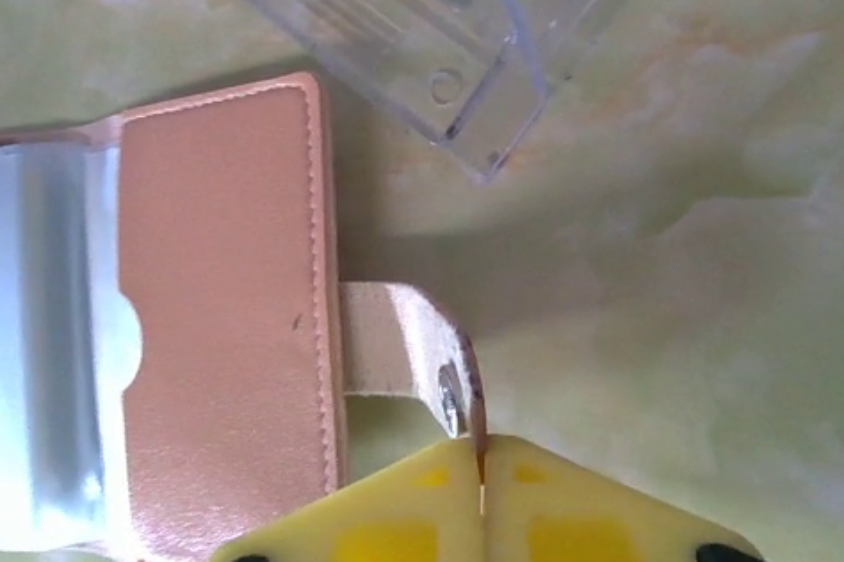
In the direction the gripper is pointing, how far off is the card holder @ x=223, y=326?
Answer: 4.8 cm in the pointing direction.
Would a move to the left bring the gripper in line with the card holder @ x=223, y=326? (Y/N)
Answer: Y
